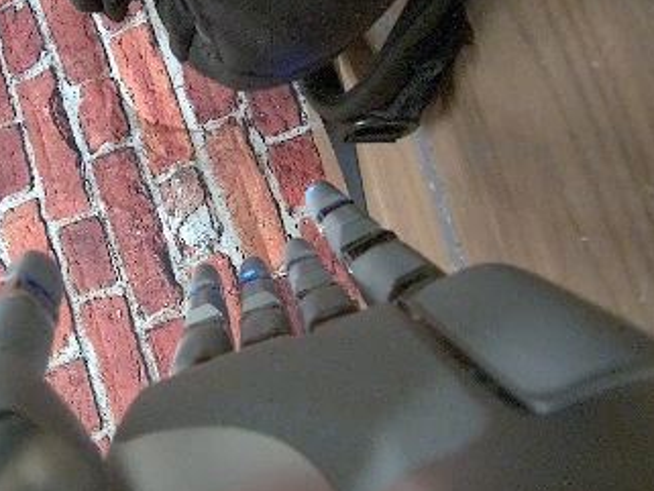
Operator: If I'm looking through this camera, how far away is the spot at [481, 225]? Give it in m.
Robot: I'd say 0.239 m.
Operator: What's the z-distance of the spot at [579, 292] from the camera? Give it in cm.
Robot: 18.9 cm, roughly.
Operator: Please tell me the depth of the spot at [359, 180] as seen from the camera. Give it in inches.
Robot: Depth: 15.9 in.
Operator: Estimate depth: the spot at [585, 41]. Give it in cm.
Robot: Roughly 15.5 cm from the viewpoint.
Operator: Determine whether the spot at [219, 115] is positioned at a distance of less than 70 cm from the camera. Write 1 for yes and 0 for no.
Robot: 1
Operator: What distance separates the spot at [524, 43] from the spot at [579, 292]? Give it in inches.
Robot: It comes to 3.2 in.
